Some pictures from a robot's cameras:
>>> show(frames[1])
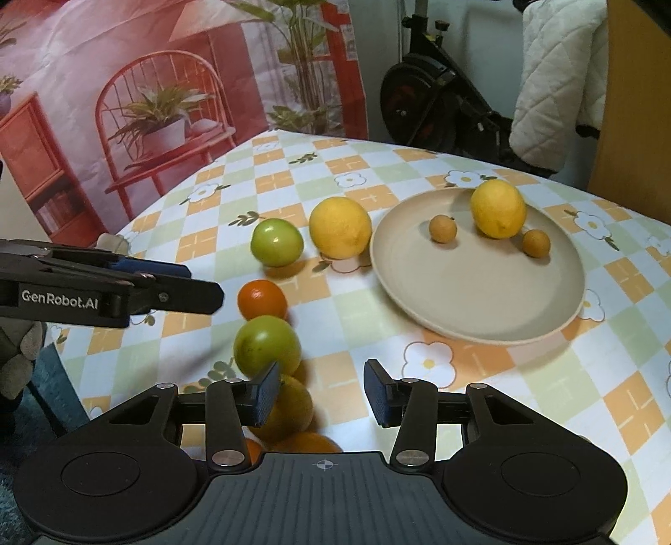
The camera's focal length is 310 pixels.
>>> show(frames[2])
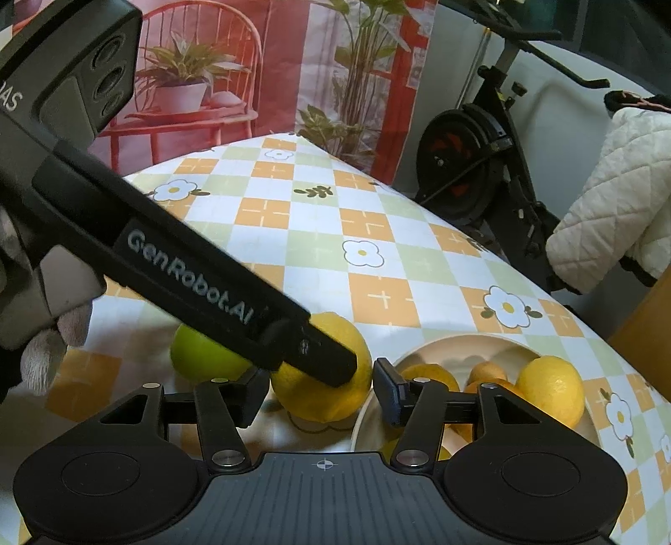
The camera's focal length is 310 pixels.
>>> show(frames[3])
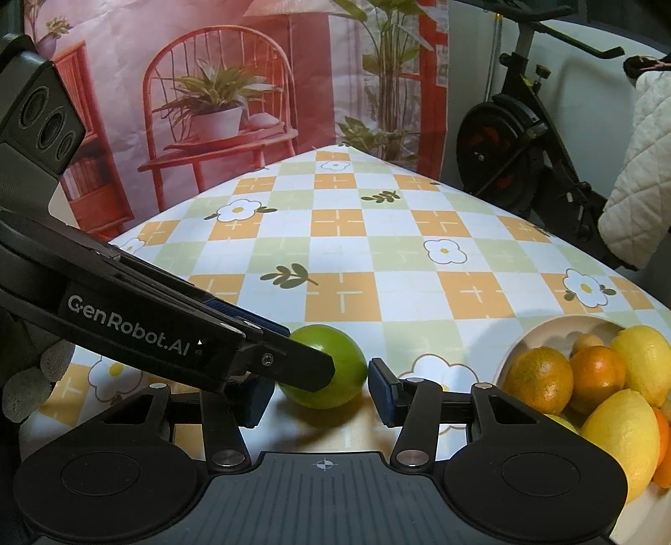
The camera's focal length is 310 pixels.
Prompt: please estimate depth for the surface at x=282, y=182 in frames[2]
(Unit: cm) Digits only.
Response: 37.3

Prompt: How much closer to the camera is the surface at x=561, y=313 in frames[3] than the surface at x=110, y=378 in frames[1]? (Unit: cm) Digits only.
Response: 3.8

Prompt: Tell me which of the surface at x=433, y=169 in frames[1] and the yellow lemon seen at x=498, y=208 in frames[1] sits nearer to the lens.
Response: yellow lemon seen at x=498, y=208 in frames[1]

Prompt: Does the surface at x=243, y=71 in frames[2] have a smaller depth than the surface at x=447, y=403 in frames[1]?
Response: No

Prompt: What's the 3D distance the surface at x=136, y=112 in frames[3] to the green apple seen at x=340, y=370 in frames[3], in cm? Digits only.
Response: 86.0

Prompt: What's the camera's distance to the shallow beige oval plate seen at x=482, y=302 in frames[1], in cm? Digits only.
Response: 22.7

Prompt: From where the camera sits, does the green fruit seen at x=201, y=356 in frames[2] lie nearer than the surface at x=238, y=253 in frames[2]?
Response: Yes

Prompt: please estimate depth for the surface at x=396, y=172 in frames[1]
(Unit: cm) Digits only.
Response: 39.5

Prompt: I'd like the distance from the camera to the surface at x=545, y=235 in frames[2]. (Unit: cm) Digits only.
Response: 71.5

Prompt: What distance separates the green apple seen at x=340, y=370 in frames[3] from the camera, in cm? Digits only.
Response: 13.6

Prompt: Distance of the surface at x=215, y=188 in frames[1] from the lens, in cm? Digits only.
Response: 45.7

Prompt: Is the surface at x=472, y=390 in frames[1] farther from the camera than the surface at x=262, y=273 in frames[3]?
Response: No

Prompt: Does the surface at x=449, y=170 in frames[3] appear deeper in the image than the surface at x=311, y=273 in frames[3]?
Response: Yes

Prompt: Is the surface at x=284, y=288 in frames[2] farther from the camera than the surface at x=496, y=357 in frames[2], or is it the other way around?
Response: surface at x=284, y=288 in frames[2]

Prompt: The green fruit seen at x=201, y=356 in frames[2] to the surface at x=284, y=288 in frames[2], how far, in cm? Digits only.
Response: 10.5

